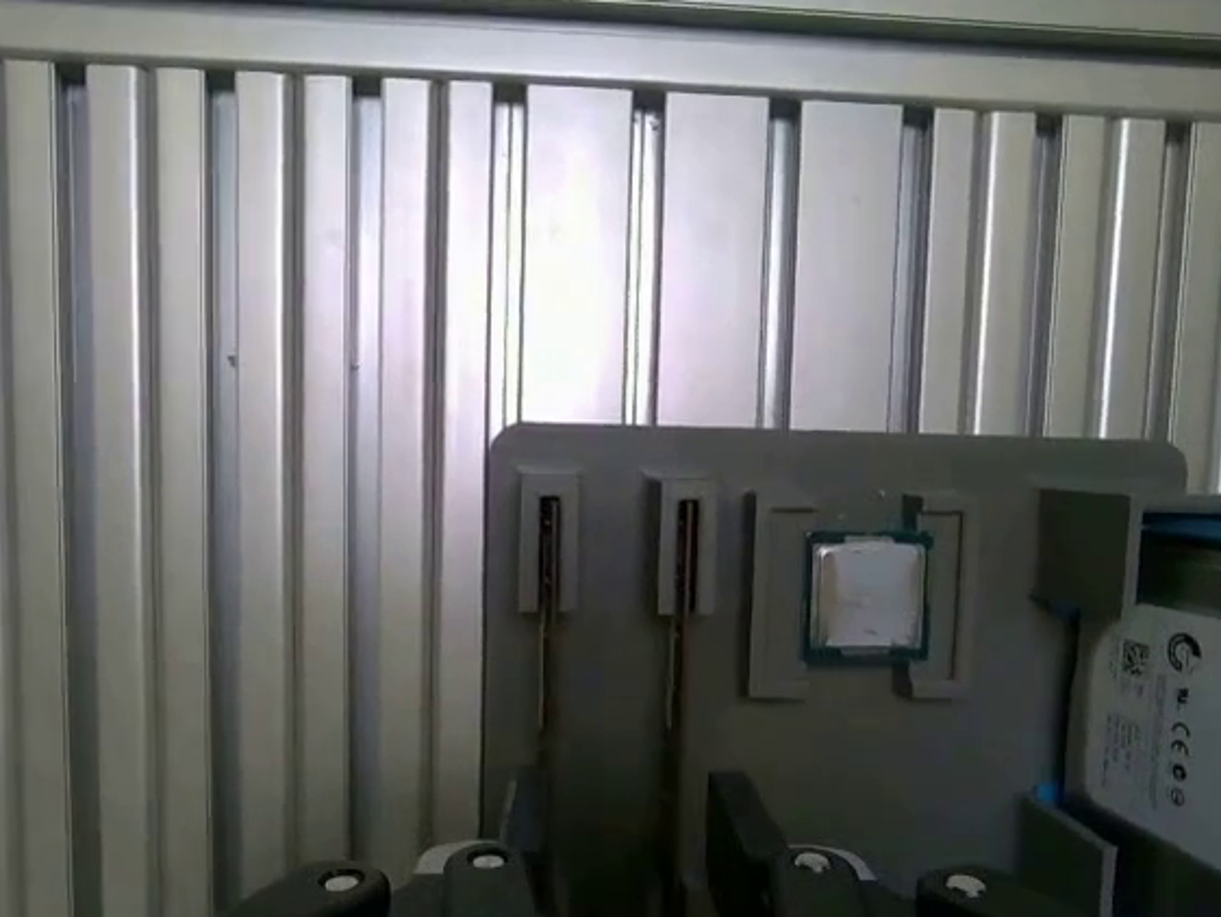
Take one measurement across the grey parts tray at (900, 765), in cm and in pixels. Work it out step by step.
Real size ≈ 17.1 cm
Opposite edges: (484, 698), (1062, 714)
Size in pixels = √((1062 − 484)² + (714 − 698)²) = 578 px
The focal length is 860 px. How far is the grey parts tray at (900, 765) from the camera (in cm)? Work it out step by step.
Distance from the camera = focal length × real size ÷ size in pixels = 860 × 17.1 ÷ 578 = 25.4 cm
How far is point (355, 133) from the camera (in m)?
0.237
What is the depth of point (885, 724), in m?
0.249
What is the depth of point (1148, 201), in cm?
24.9
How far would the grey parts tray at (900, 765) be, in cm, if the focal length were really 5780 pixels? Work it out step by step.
Distance from the camera = focal length × real size ÷ size in pixels = 5780 × 17.1 ÷ 578 = 171.0 cm
